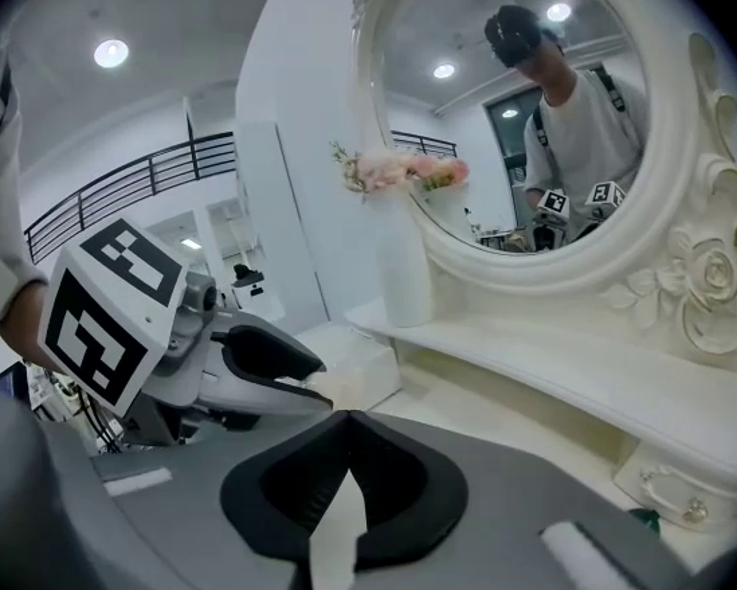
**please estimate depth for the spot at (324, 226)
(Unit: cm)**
Its depth is about 86.3 cm.

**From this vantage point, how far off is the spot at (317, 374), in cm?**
About 16.6 cm.

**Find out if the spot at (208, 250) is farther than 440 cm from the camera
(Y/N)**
N

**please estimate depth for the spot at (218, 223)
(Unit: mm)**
It's 3028 mm away.

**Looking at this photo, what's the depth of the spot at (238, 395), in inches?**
I'd say 3.8 in.

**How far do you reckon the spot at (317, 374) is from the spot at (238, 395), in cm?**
They're about 7.7 cm apart.

